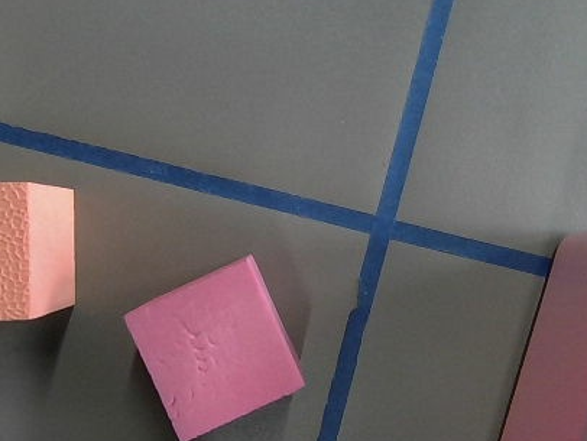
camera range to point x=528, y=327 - 13.7 inches.
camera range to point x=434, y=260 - 13.6 inches.
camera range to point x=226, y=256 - 13.5 inches.
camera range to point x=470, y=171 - 13.6 inches.
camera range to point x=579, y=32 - 13.6 inches.
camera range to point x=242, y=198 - 13.5 inches.
